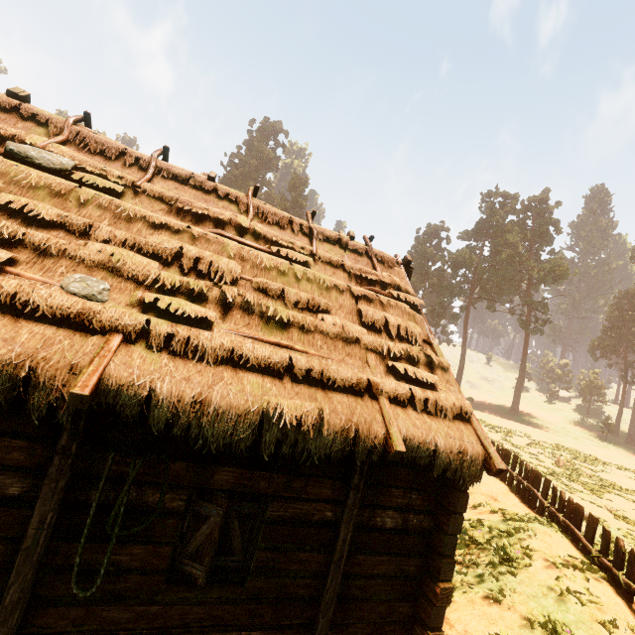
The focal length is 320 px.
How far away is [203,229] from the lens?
667cm

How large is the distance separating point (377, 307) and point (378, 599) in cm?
539

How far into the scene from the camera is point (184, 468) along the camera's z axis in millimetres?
4230

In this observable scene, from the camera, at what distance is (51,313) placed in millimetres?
3947

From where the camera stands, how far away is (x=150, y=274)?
4945 millimetres

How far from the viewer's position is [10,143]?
5.41 metres

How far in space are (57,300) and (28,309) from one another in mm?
286

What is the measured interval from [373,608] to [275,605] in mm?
1729

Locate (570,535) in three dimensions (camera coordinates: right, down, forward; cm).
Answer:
(662, 571, 833)

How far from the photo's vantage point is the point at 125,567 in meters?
4.01

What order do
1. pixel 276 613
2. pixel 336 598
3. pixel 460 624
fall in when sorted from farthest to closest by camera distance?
pixel 460 624 > pixel 336 598 > pixel 276 613

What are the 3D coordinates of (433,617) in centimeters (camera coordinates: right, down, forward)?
(191, 495, 524)

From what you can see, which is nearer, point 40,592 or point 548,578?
point 40,592

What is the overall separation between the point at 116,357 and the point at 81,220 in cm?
273

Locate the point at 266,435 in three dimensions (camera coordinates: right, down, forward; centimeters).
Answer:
(-68, 157, 424)

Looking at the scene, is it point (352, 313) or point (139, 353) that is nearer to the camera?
point (139, 353)

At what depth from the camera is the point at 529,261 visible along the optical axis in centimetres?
4675

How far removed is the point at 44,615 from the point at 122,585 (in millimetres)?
807

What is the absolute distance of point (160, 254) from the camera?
5.38 metres

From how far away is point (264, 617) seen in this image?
4602mm

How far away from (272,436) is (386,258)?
22.0 ft

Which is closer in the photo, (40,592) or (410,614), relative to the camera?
(40,592)

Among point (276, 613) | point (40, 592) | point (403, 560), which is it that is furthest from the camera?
point (403, 560)
